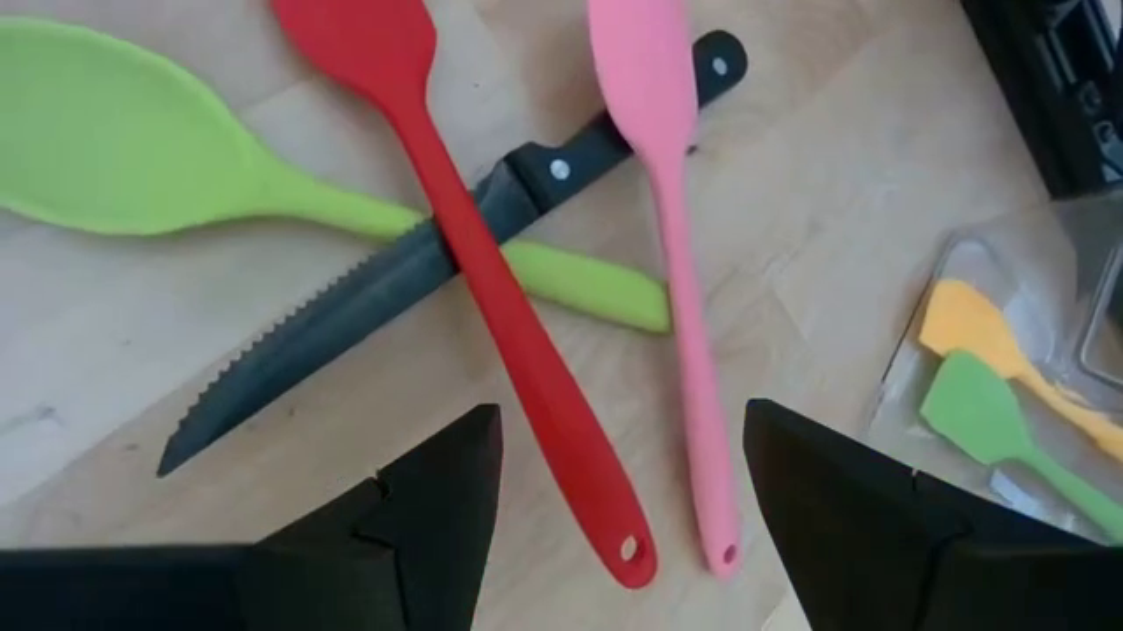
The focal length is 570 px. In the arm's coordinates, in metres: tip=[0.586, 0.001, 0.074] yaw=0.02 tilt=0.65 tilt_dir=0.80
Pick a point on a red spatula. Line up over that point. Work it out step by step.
Red spatula: at (492, 300)
Spot straight below the gripper: (532, 408)
Gap right in the picture ≈ -0.008 m
Gap up in the picture ≈ 0.028 m
Picture right, in the arm's axes = (cos(yaw), sin(yaw)) = (cos(0.02), sin(0.02)) = (1.000, 0.020)
Picture up, in the arm's axes = (-sin(yaw), cos(yaw)) = (-0.020, 1.000)
Move = gap right * picture right + gap up * picture up = -0.008 * (1.000, 0.020) + 0.028 * (-0.020, 1.000) = (-0.009, 0.028) m
Target = tip + move = (0.586, 0.001) + (-0.009, 0.028) = (0.577, 0.029) m
Length of the move = sqrt((-0.009)^2 + 0.028^2) = 0.029 m
Already lined up (within 0.02 m)? 0.029 >= 0.02, so no
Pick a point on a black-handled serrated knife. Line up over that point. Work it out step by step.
Black-handled serrated knife: at (395, 288)
Spot straight below the gripper: (532, 408)
Gap right in the picture ≈ -0.031 m
Gap up in the picture ≈ 0.031 m
Picture right, in the arm's axes = (cos(yaw), sin(yaw)) = (cos(0.02), sin(0.02)) = (1.000, 0.020)
Picture up, in the arm's axes = (-sin(yaw), cos(yaw)) = (-0.020, 1.000)
Move = gap right * picture right + gap up * picture up = -0.031 * (1.000, 0.020) + 0.031 * (-0.020, 1.000) = (-0.032, 0.030) m
Target = tip + move = (0.586, 0.001) + (-0.032, 0.030) = (0.554, 0.031) m
Length of the move = sqrt((-0.032)^2 + 0.030^2) = 0.044 m
Already lined up (within 0.02 m)? 0.044 >= 0.02, so no
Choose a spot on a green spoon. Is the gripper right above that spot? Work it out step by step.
Green spoon: at (158, 149)
Spot straight below the gripper: (532, 408)
Gap right in the picture ≈ -0.084 m
Gap up in the picture ≈ 0.060 m
Picture right, in the arm's axes = (cos(yaw), sin(yaw)) = (cos(0.02), sin(0.02)) = (1.000, 0.020)
Picture up, in the arm's axes = (-sin(yaw), cos(yaw)) = (-0.020, 1.000)
Move = gap right * picture right + gap up * picture up = -0.084 * (1.000, 0.020) + 0.060 * (-0.020, 1.000) = (-0.085, 0.058) m
Target = tip + move = (0.586, 0.001) + (-0.085, 0.058) = (0.501, 0.059) m
Length of the move = sqrt((-0.085)^2 + 0.058^2) = 0.103 m
Lined up (within 0.02 m)? 0.103 >= 0.02, so no
